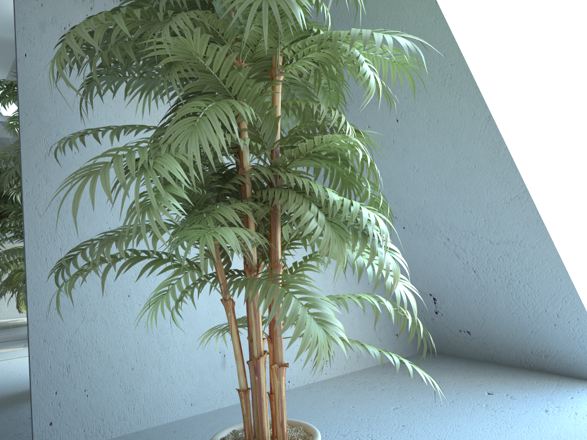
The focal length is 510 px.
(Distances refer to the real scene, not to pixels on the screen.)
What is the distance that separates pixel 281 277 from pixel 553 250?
1345mm

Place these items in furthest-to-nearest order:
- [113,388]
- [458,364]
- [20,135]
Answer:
1. [458,364]
2. [113,388]
3. [20,135]

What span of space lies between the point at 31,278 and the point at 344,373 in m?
1.67

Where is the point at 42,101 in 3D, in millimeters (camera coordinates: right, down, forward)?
(-990, -468, 2001)

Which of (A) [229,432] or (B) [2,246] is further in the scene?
(B) [2,246]

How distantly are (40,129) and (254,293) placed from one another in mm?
1381

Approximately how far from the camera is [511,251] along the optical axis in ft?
7.27

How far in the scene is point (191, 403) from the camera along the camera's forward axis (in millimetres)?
2275

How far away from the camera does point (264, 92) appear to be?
1273mm

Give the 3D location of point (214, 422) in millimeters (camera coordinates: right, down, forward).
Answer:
(-339, 866, 2172)

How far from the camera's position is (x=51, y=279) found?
1.97 meters

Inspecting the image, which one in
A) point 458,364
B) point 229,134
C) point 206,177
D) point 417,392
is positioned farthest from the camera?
point 458,364

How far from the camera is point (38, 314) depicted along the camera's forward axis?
6.36ft

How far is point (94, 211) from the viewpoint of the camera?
6.85ft

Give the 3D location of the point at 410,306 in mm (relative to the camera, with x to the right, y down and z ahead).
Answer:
(688, 509, 2999)

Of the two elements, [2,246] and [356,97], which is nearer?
[2,246]

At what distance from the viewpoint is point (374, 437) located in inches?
74.6

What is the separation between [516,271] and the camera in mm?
2275

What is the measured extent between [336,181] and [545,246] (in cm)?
118

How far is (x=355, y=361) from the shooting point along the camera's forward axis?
2.86m

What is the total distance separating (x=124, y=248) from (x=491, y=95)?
5.17 ft

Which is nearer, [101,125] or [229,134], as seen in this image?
[229,134]

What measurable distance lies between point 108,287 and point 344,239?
1.36 m
